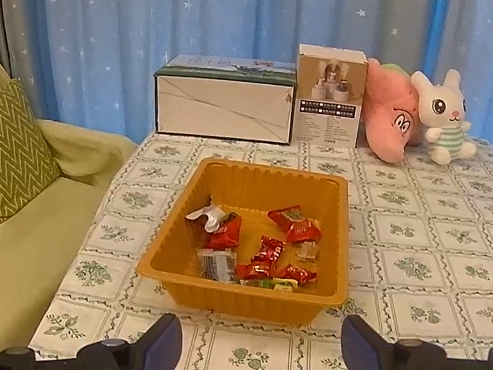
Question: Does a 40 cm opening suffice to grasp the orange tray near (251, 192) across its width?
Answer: Yes.

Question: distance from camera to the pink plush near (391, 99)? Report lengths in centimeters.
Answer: The camera is 83.8 cm from the pink plush near (391, 99).

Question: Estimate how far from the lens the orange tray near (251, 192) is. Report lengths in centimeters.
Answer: 64.9 cm or so.

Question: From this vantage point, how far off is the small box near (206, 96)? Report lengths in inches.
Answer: The camera is 32.4 in from the small box near (206, 96).

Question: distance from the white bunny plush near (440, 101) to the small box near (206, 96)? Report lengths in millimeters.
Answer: Around 463 mm, point to point.

